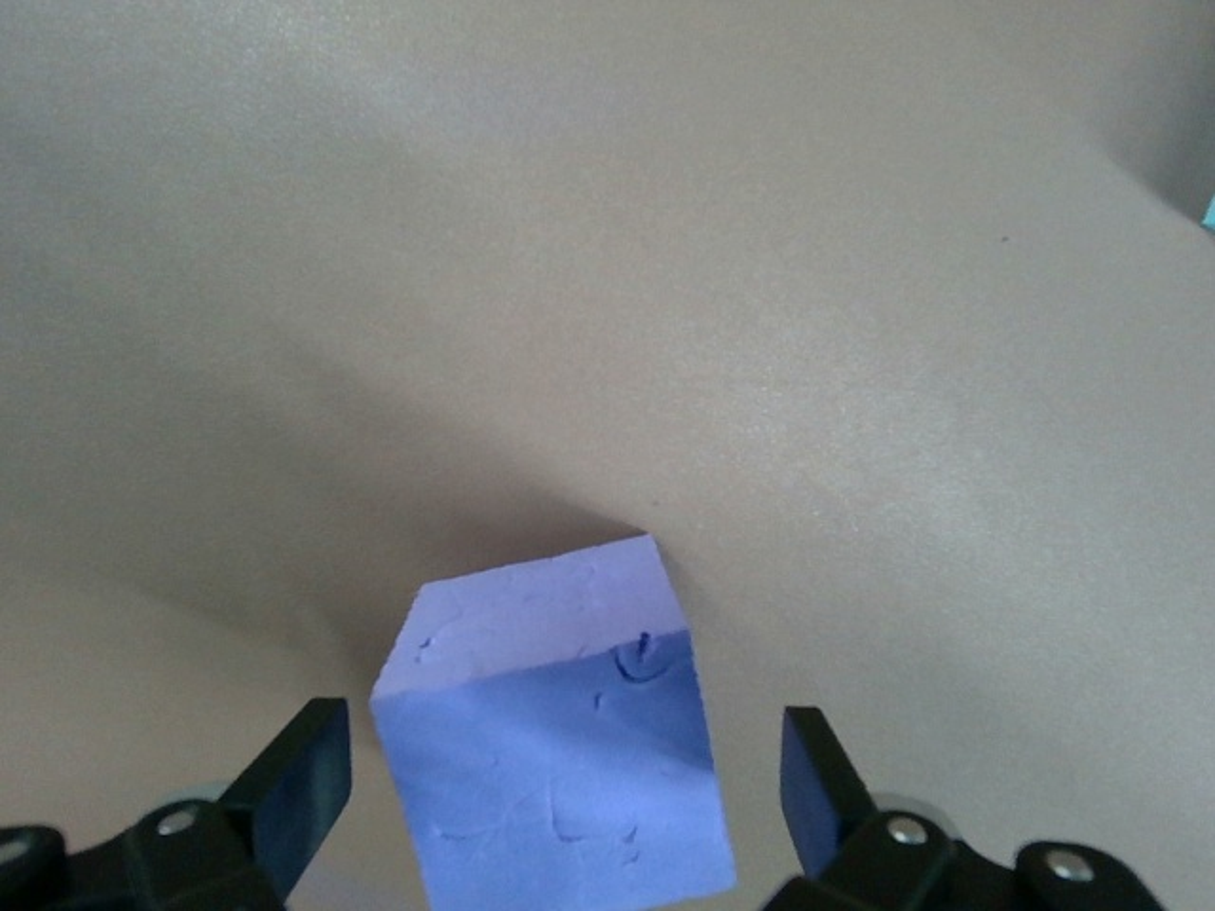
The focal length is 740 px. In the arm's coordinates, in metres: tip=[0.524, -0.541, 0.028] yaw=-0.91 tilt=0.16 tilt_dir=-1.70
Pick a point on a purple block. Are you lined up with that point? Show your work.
Purple block: at (538, 710)
Spot straight below the gripper: (567, 741)
Gap right in the image ≈ -0.006 m
Gap up in the image ≈ 0.024 m
Image right, in the arm's axes = (cos(yaw), sin(yaw)) = (cos(-0.91), sin(-0.91)) = (0.614, -0.790)
Image up, in the arm's axes = (-sin(yaw), cos(yaw)) = (0.790, 0.614)
Move = gap right × image right + gap up × image up = -0.006 × (0.614, -0.790) + 0.024 × (0.790, 0.614) = (0.015, 0.019) m
New position = tip + move = (0.524, -0.541) + (0.015, 0.019) = (0.539, -0.522) m
Length of the move = √(0.015² + 0.019²) = 0.024 m
Lined up (within 0.02 m)? 0.024 ≥ 0.02, so no
